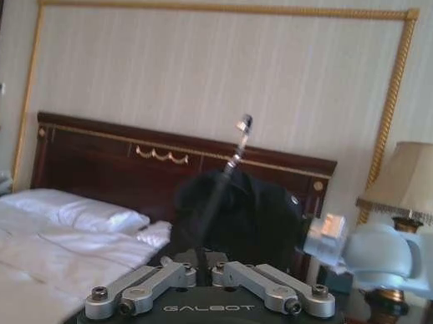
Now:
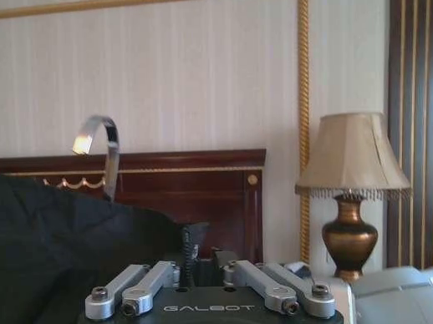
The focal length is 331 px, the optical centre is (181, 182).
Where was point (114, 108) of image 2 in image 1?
[209, 100]
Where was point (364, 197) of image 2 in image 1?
[422, 223]
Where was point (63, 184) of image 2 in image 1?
[152, 154]
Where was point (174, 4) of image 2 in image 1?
[283, 18]
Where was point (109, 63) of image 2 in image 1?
[214, 60]
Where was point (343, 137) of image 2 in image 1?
[414, 164]
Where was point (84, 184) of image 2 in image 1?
[170, 157]
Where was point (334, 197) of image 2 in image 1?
[393, 218]
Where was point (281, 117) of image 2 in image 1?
[359, 136]
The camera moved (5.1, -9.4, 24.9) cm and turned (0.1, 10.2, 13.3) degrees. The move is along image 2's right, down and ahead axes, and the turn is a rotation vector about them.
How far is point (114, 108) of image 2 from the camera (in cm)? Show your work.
In image 1: (209, 100)
Lens distortion: small
Corrected for the turn = (209, 100) rotated by (-0.1, -10.2, -13.3) degrees = (131, 103)
Shift in x = 131 - 114 = 17 px
Pixels from centre = 131 - 181 = -50 px
Depth = (focal length * move right - pixels from centre * move ahead) / shift = (331 * 5.1 - (-50) * 24.9) / 17 = (1688.1 - (-1245)) / 17 = 2933.1 / 17 = 172.5 cm
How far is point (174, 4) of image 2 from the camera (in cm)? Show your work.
In image 1: (283, 18)
Lens distortion: small
Corrected for the turn = (283, 18) rotated by (-0.1, -10.2, -13.3) degrees = (183, 11)
Shift in x = 183 - 174 = 9 px, too small to triangulate
Estimated depth ~ 164.7 cm
